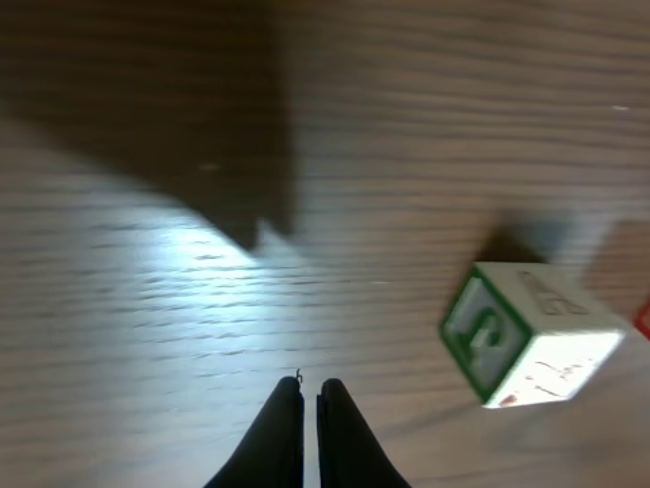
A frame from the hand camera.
camera to the green-marked cube distance pls
Answer:
about 11.1 cm
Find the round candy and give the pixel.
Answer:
I can't spot any round candy.
